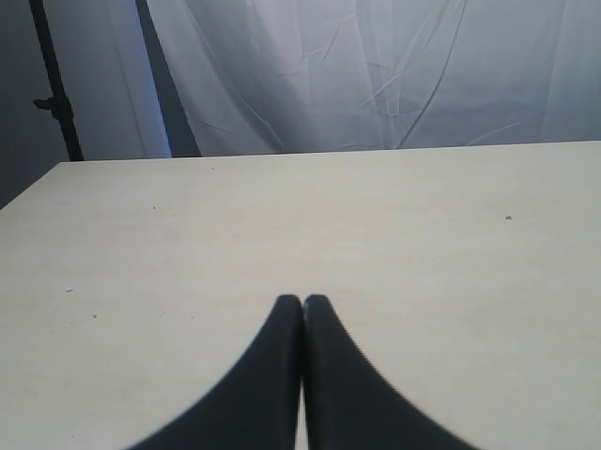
[request] How much greater is the camera distance to the point at column 99, row 337 than to the point at column 384, row 412?
[reply] 12.2 in
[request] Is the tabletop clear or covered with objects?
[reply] The tabletop is clear, with only a few small dark specks on it.
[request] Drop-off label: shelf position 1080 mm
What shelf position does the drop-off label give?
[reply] 1080 mm
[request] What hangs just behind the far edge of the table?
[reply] A pale, translucent, wrinkled sheet hangs behind the far edge of the table.
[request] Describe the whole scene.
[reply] A pale, flat tabletop with a few small dark marks fills most of the view. Dark, pointed gripper fingers reach in from the bottom edge. Behind the table are a wrinkled, pale sheet and a dark pole on the left.
[request] Camera distance of the point at column 571, row 40?
[reply] 28.0 in
